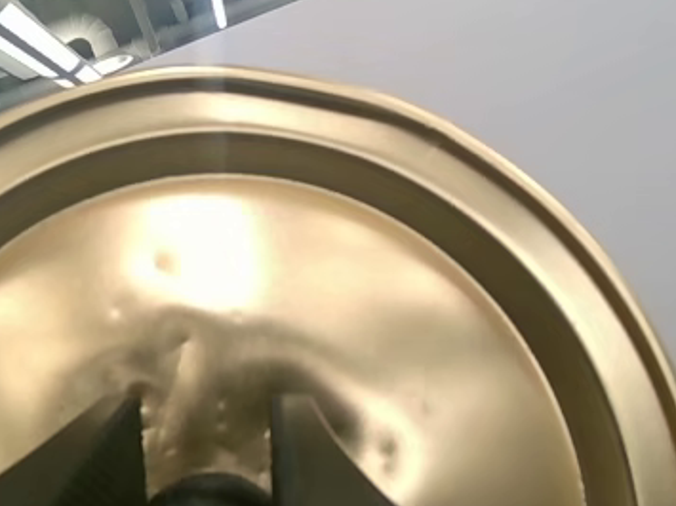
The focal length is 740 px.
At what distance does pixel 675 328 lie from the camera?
0.974ft

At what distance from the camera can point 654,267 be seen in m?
0.305

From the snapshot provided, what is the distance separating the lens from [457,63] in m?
0.330

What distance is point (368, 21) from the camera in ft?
1.098

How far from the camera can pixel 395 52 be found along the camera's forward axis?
331 millimetres

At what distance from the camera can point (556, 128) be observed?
322 mm

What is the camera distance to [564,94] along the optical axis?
1.071 feet

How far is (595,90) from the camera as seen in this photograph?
0.327 meters
